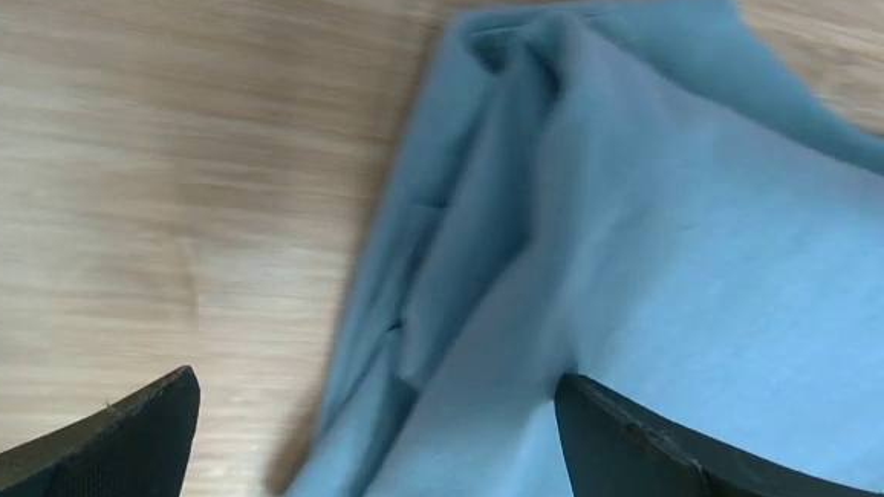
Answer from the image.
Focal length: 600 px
How far away does the cloth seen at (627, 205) sit from the point where this was shot?
A. 0.133 metres
B. 0.321 metres
C. 0.207 metres
Answer: A.
does the tool need to go right to center on the cloth
A. No
B. Yes
Answer: B.
